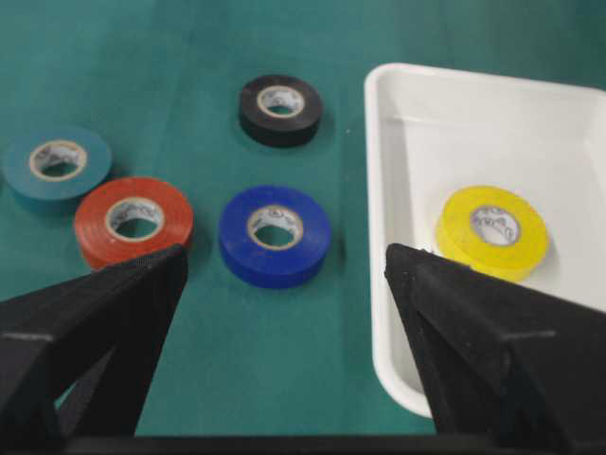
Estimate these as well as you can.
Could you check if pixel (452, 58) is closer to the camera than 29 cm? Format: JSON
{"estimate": false}

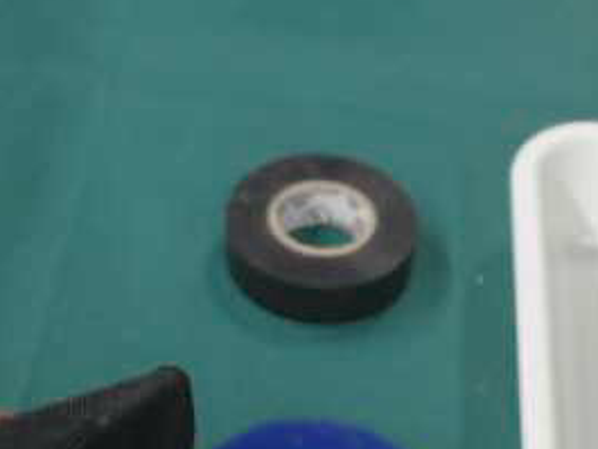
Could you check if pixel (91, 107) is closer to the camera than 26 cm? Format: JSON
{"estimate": false}

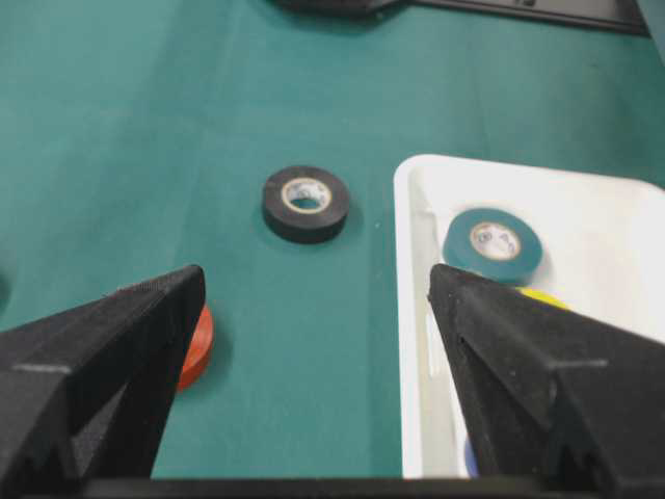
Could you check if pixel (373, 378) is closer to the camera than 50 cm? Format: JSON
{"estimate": true}

